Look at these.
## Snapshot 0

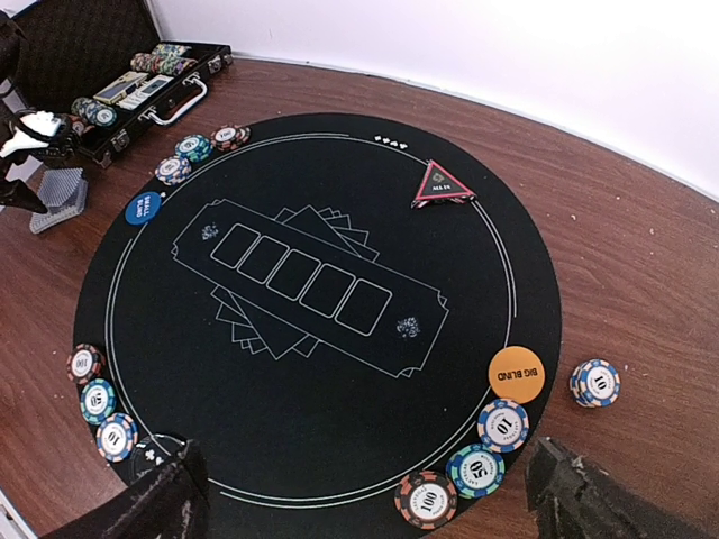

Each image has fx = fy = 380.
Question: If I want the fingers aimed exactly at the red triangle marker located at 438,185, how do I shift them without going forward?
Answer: Centering the claw on the red triangle marker located at 438,185 means moving it 0.072 m to the right and 0.010 m up.

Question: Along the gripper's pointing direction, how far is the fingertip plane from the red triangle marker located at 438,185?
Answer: The axial distance from the jaws to the red triangle marker located at 438,185 is 0.319 m.

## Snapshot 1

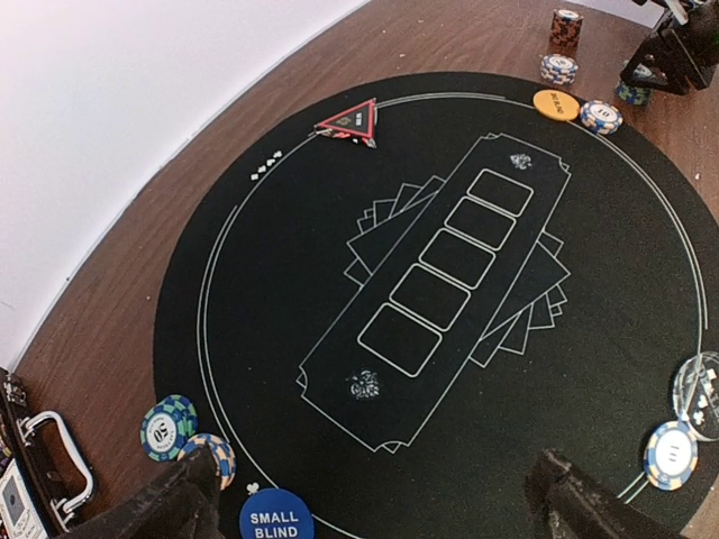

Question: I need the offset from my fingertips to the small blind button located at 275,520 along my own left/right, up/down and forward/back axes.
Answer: In the tool frame, the small blind button located at 275,520 is offset from the fingertips by 0.057 m to the left, 0.121 m down and 0.051 m forward.

